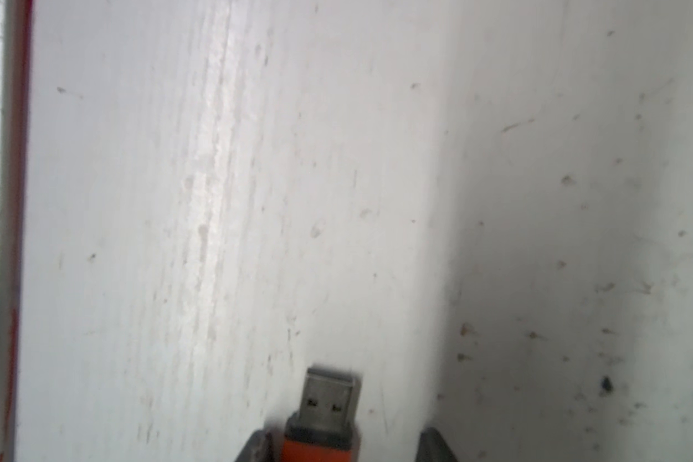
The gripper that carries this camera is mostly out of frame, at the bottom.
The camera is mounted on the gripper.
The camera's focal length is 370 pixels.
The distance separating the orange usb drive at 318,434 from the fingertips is 1 centimetre.
